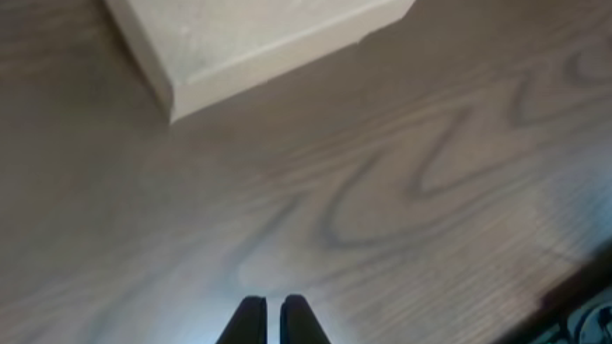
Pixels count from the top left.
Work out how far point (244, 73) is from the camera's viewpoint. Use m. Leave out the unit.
0.30
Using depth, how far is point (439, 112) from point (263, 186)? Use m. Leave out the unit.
0.19
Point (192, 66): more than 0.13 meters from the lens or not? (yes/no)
yes
